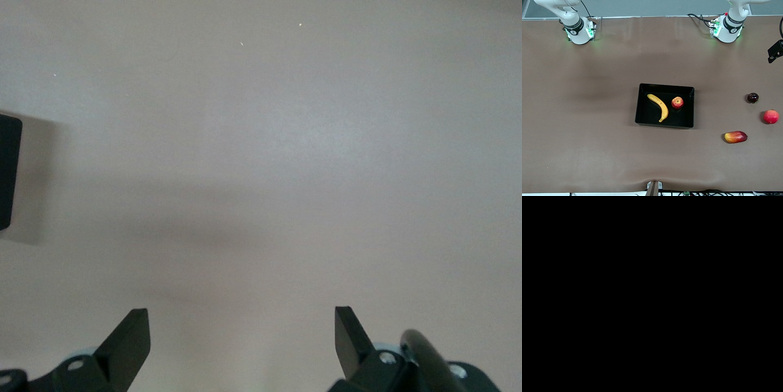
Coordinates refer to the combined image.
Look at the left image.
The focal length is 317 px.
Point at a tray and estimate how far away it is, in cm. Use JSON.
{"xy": [7, 172], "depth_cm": 60.5}
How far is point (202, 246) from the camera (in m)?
0.649
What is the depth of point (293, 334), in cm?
67.2
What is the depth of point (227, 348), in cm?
67.7
